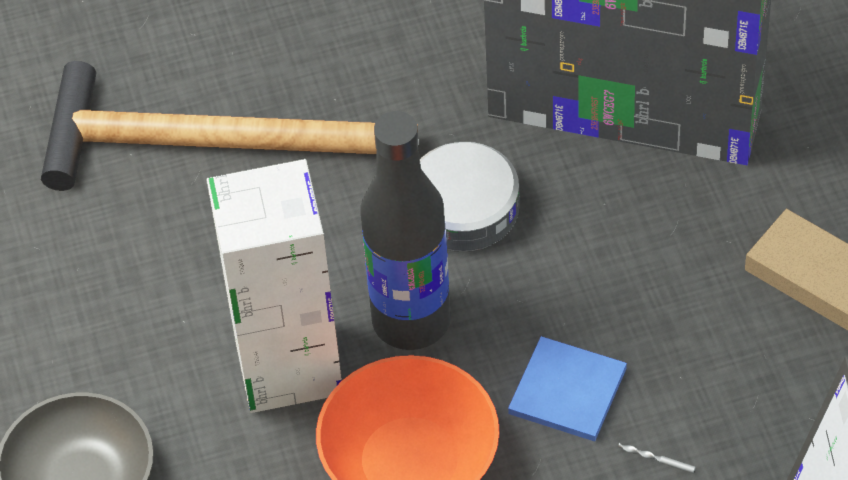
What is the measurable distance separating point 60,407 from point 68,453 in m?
0.034

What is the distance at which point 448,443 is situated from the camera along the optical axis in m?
2.027

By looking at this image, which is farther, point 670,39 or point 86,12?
point 86,12

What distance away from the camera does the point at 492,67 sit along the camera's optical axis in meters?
2.154

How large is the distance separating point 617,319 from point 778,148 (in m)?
0.206

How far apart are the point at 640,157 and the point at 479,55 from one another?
165 mm

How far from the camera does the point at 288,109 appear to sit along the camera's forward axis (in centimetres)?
222.0

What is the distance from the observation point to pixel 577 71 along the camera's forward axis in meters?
2.129

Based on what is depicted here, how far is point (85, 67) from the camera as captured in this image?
2.222 meters

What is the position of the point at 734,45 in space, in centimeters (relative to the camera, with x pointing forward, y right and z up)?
(205.5, 22.9, 14.4)

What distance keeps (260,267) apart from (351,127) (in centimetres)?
29.0

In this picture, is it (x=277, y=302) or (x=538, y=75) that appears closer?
(x=277, y=302)

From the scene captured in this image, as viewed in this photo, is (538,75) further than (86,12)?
No

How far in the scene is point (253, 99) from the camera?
222.7 centimetres

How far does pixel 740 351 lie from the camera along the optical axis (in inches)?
81.40

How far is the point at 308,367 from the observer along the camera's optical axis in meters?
2.021

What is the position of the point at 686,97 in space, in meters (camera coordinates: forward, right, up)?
(2.119, 0.200, 0.109)
